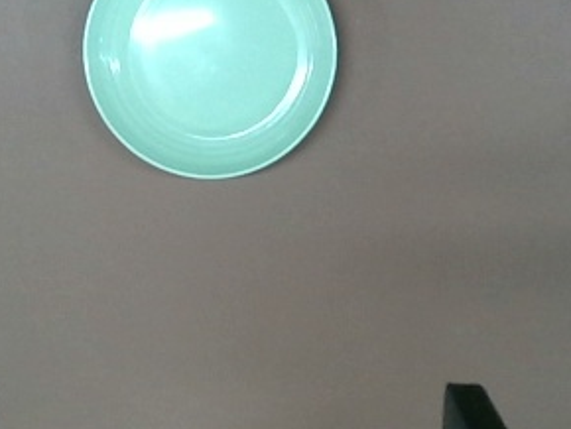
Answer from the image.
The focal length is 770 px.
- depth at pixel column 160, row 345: 663 mm.
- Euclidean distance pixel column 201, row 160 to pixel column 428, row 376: 266 mm.
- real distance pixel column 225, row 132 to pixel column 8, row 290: 231 mm.
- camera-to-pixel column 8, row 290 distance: 655 mm.
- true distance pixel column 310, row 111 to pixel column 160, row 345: 239 mm.
